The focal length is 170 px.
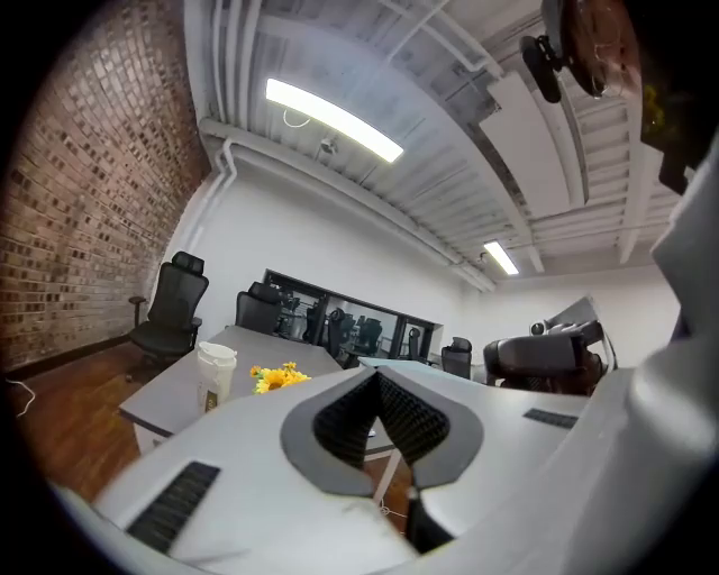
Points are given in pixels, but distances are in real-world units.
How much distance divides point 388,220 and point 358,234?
1.917ft

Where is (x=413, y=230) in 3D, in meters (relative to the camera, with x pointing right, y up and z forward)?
(0.557, 0.688, 2.206)

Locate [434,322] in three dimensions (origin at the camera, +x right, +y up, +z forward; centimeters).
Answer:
(128.4, -86.9, 337.4)

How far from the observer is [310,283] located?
2.184m

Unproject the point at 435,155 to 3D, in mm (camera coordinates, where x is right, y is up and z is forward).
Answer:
(695, 1406, 1567)

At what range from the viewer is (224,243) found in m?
1.637

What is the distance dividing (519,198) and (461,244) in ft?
5.036

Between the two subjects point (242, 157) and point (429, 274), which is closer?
point (242, 157)

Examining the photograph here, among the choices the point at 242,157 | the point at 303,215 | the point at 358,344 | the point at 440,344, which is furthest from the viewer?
the point at 440,344

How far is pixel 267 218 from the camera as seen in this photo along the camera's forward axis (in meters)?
1.941

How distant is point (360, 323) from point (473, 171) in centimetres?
275.8

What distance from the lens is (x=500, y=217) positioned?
209.5 cm

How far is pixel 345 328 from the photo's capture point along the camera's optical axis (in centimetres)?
270.6

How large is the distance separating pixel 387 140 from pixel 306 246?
1.629 metres

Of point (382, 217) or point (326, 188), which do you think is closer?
point (326, 188)

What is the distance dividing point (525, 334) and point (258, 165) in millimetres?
4884

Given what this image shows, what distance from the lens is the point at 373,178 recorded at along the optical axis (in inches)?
84.09

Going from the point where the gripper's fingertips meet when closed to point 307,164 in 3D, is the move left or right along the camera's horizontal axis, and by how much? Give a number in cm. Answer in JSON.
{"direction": "left", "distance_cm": 69.5}

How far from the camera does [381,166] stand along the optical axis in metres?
1.922

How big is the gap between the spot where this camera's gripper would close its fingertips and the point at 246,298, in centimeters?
194.0

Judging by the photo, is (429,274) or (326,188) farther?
(429,274)

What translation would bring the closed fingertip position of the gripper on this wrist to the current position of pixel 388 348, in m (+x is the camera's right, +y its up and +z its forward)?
(0.291, -1.254, 3.031)

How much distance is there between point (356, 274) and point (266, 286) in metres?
1.277

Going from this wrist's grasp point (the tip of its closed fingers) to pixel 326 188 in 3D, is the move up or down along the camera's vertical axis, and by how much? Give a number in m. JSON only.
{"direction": "up", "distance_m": 1.167}

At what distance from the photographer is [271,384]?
13.13 inches

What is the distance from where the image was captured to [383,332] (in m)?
3.110

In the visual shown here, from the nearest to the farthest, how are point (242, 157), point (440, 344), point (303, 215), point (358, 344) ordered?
point (242, 157) → point (303, 215) → point (358, 344) → point (440, 344)
